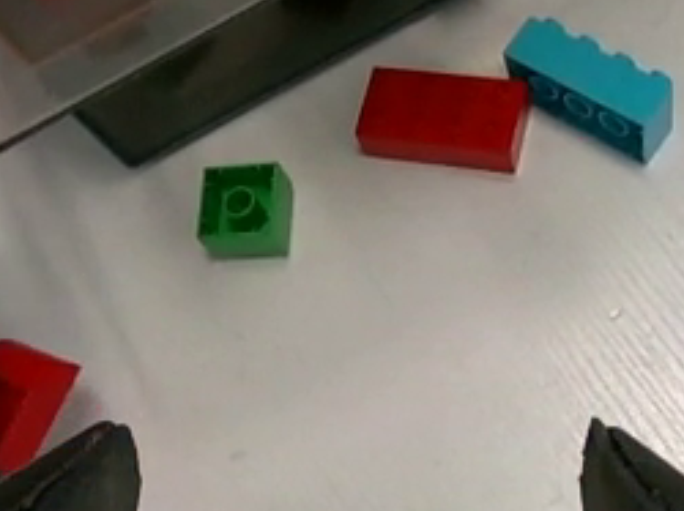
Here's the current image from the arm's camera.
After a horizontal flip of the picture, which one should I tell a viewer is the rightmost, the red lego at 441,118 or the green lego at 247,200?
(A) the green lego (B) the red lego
A
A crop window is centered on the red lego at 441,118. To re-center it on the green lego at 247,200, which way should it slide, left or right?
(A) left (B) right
A
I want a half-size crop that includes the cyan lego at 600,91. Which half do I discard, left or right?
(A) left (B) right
A
